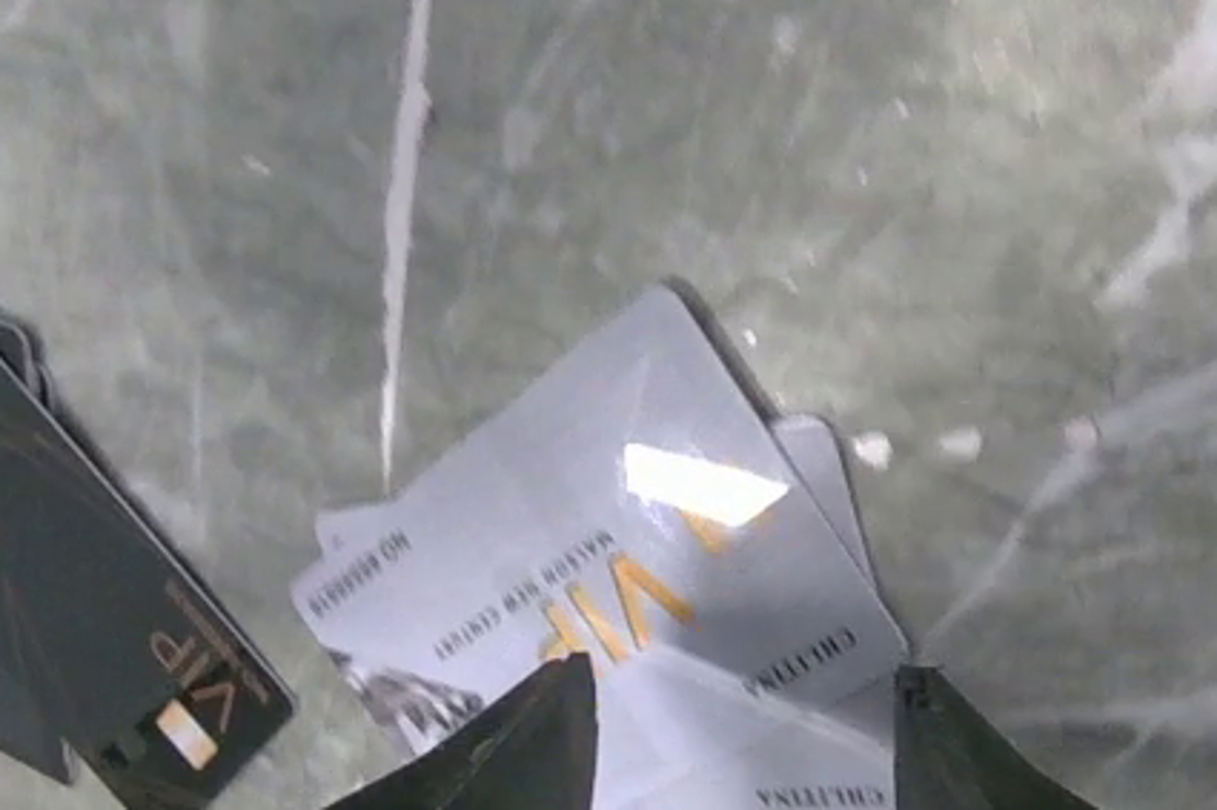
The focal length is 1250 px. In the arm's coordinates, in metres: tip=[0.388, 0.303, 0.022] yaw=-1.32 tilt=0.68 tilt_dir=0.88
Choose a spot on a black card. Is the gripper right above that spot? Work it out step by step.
Black card: at (61, 642)
Spot straight below the gripper: (781, 653)
Error right in the picture ≈ -0.139 m
Error up in the picture ≈ -0.024 m
Picture right, in the arm's axes = (cos(yaw), sin(yaw)) = (cos(-1.32), sin(-1.32)) = (0.248, -0.969)
Picture up, in the arm's axes = (-sin(yaw), cos(yaw)) = (0.969, 0.248)
Move = error right × picture right + error up × picture up = -0.139 × (0.248, -0.969) + (-0.024) × (0.969, 0.248) = (-0.058, 0.129) m
Goal = tip + move = (0.388, 0.303) + (-0.058, 0.129) = (0.330, 0.432) m
Length of the move = √((-0.058)² + 0.129²) = 0.141 m
Lined up (within 0.02 m)? 0.141 ≥ 0.02, so no
